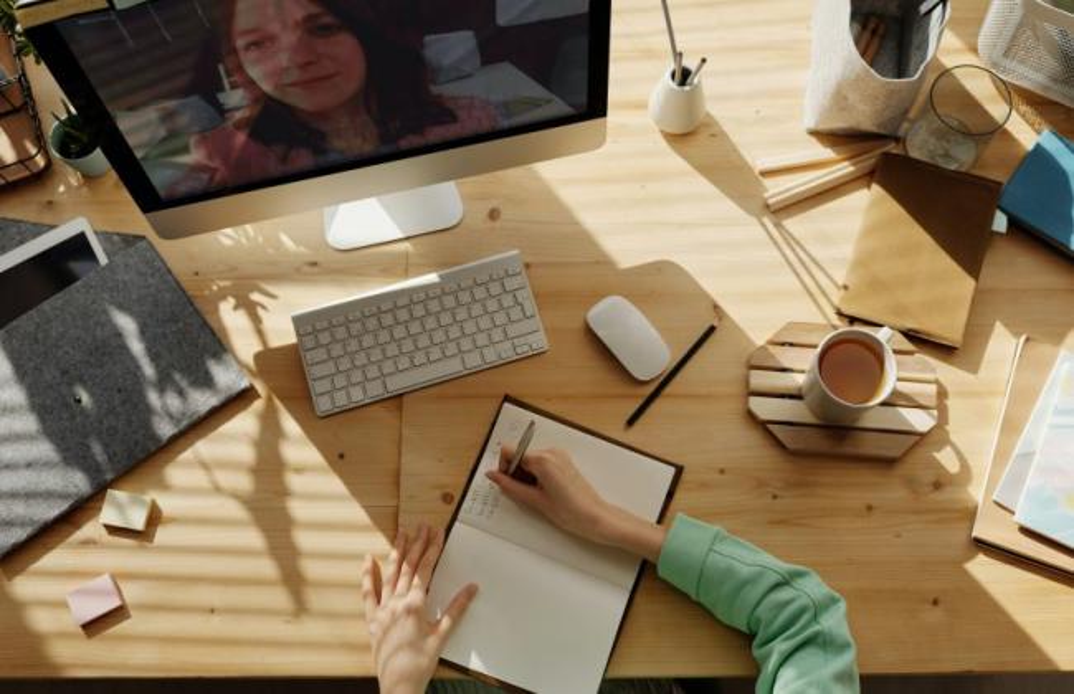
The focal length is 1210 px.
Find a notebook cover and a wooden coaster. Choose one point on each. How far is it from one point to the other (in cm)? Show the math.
Notebook cover: at (921, 248), depth ≈ 144.3 cm
Wooden coaster: at (840, 438), depth ≈ 136.4 cm
Offset across the image ≈ 24.9 cm
Depth offset = 144.3 - 136.4 = 7.9 cm
Straight-line distance = sqrt(offset across the image^2 + depth offset^2) = sqrt(24.9^2 + 7.9^2) = 26.1 cm
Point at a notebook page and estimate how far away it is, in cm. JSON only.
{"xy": [594, 466], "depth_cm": 136.5}
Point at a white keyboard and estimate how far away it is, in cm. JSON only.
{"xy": [420, 334], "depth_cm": 142.1}
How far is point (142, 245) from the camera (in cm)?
146.0
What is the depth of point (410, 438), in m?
1.39
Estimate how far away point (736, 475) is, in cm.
136.4
